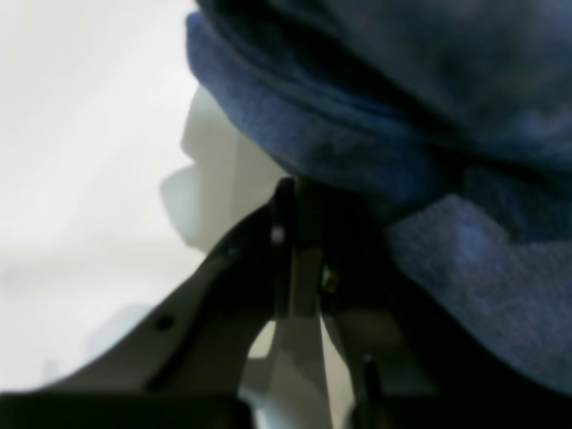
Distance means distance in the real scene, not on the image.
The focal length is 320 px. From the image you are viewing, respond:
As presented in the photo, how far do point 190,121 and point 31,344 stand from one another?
0.080 metres

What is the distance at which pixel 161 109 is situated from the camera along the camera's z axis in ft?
0.332

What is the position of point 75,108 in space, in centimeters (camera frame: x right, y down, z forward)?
(-5.9, -3.0, 9.6)

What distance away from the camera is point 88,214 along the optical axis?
9.9 cm

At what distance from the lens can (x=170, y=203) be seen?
4.11 inches

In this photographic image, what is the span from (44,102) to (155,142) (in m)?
0.030

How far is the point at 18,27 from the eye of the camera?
91mm

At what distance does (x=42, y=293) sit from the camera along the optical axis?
0.321 feet

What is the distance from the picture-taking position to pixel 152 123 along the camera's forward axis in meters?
0.101

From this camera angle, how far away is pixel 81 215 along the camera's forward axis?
0.099 meters

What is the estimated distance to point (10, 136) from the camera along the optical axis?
0.305 feet

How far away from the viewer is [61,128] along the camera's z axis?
0.096m

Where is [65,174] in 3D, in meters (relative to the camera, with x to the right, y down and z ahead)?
(-0.063, -0.011, 0.097)

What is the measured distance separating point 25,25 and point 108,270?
71mm

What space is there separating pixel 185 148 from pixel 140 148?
0.042 ft

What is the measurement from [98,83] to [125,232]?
0.143 ft

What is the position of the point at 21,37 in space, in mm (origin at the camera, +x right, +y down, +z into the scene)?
(-71, -48, 91)
